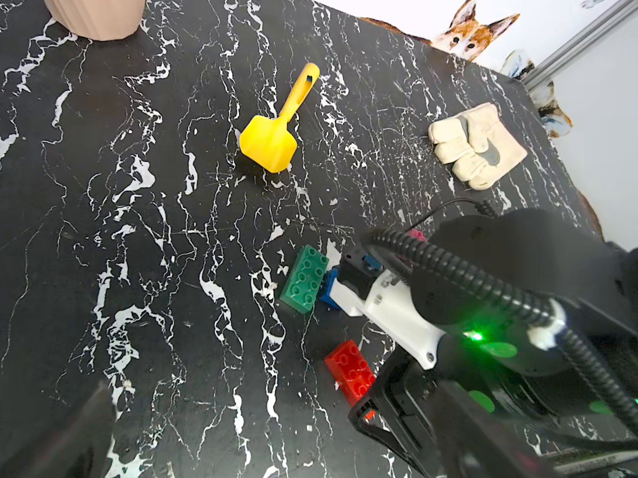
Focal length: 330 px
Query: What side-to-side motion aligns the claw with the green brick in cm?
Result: Right: 3.1 cm.
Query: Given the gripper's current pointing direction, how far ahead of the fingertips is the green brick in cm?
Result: 22.1 cm.
